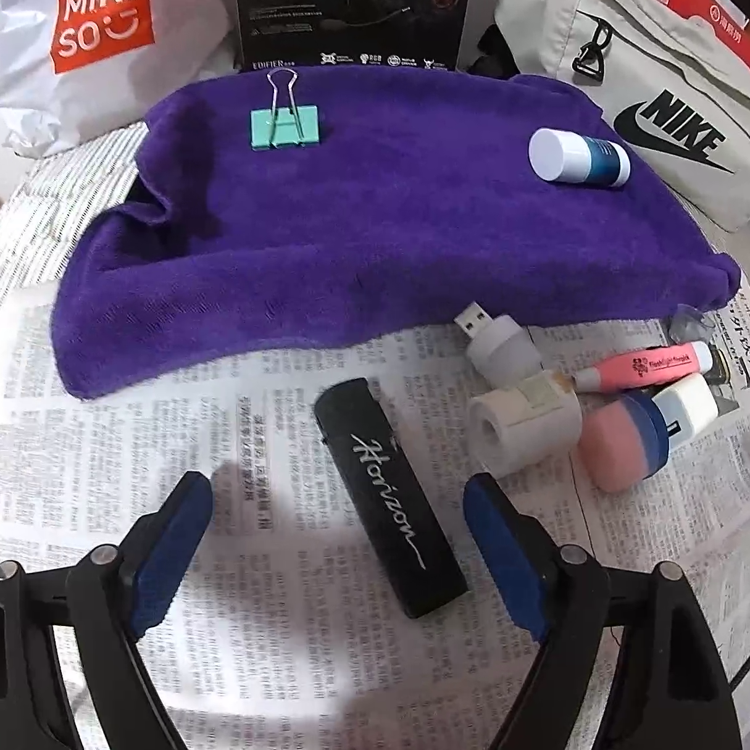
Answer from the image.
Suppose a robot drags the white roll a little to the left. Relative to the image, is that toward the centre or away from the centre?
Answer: toward the centre
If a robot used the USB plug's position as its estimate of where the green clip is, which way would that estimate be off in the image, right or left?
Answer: right
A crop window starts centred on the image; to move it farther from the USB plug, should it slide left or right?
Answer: left
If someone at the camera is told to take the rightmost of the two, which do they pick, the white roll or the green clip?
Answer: the white roll
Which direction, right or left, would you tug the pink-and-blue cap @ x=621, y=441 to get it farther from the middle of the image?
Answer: right
